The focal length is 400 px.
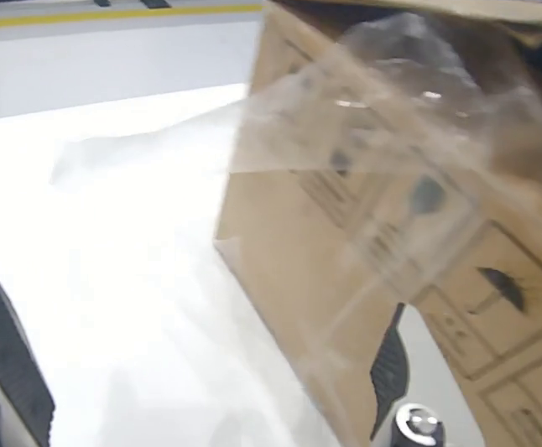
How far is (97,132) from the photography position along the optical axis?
0.353 metres

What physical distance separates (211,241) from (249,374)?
10.6 cm

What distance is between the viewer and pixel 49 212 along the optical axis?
0.905ft

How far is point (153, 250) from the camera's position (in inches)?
10.87

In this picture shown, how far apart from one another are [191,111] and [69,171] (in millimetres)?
146

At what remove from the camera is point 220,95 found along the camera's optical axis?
442mm

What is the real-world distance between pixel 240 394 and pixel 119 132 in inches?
10.12

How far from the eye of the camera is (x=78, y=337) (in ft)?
0.710

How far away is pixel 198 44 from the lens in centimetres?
204.7

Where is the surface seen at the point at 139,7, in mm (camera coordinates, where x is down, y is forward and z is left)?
(-1147, 2190, 693)

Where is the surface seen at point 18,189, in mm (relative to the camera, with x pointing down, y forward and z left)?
(-29, 283, 191)

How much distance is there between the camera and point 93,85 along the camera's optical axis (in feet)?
5.229

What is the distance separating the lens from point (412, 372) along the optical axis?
0.310 ft

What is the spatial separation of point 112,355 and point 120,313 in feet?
0.095

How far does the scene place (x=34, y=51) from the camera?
1662 mm

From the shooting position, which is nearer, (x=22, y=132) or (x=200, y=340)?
(x=200, y=340)

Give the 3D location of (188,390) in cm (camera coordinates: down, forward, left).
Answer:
(9.4, 21.3, 4.5)

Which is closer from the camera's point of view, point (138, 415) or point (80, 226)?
point (138, 415)

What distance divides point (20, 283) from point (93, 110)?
207 mm

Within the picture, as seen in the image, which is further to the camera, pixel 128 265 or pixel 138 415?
pixel 128 265

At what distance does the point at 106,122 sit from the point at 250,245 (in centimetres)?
21.1
